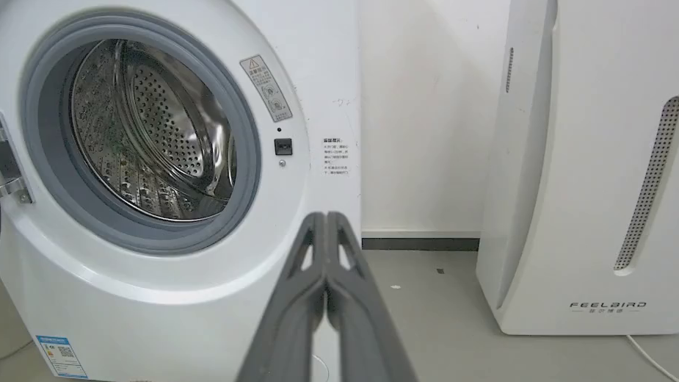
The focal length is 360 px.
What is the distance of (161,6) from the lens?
15.84 inches

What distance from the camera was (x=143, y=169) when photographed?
83.6 cm

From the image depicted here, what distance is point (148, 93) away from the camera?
2.711 ft

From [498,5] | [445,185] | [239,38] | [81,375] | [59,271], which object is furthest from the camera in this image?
[445,185]

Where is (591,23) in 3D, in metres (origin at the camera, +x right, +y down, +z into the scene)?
(0.340, -0.227, 0.501)

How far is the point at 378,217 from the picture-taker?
3.416 ft

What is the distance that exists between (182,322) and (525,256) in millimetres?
615

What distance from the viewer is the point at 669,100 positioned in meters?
0.53

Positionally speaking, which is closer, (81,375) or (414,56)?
(81,375)

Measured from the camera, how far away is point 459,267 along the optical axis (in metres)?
1.01

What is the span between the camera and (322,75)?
1.331 feet

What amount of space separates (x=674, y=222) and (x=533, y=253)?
22.3cm

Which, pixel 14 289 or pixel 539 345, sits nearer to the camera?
pixel 14 289

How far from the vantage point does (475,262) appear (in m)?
1.02

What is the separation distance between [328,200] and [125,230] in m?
0.33

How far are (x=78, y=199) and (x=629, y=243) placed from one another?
905mm

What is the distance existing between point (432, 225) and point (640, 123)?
0.56 metres

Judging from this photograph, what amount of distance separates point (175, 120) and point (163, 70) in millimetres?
116

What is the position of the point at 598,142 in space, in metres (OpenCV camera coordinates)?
(0.393, -0.073, 0.563)

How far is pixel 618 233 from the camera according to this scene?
627 millimetres

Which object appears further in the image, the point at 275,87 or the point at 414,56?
the point at 414,56

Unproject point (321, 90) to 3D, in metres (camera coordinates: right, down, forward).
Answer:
(-0.021, -0.113, 0.412)

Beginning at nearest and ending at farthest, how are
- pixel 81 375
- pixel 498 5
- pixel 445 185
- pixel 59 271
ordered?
pixel 59 271
pixel 81 375
pixel 498 5
pixel 445 185
